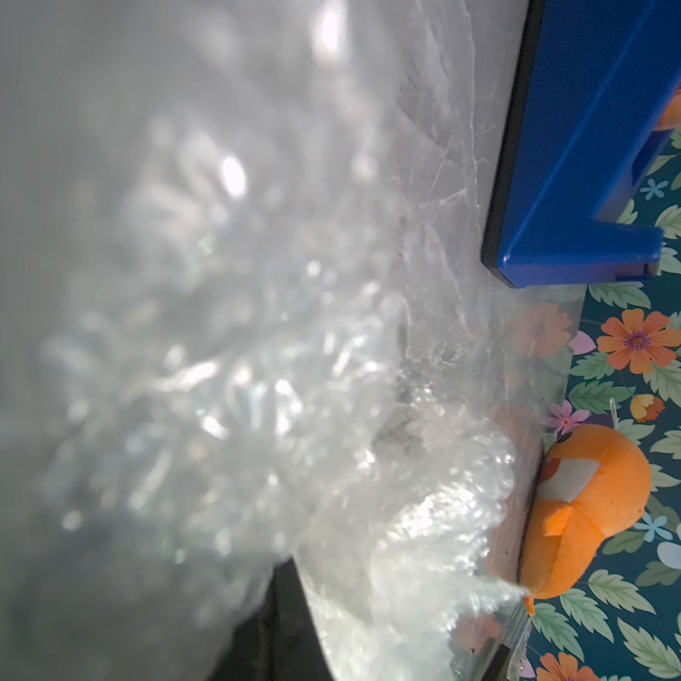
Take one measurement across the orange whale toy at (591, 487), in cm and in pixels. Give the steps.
Physical span: about 17.8 cm
Opposite edges: (521, 558), (634, 444)
Span in the image = sqrt((634 - 521)^2 + (558 - 444)^2) = 161 px
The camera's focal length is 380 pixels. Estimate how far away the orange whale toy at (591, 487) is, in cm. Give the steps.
Distance = focal length * physical span / span in the image = 380 * 17.8 / 161 = 42.0 cm
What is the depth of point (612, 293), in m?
0.567
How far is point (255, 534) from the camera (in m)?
0.083
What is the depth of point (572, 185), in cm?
17.9
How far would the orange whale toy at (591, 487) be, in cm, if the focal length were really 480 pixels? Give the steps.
Distance = focal length * physical span / span in the image = 480 * 17.8 / 161 = 53.1 cm
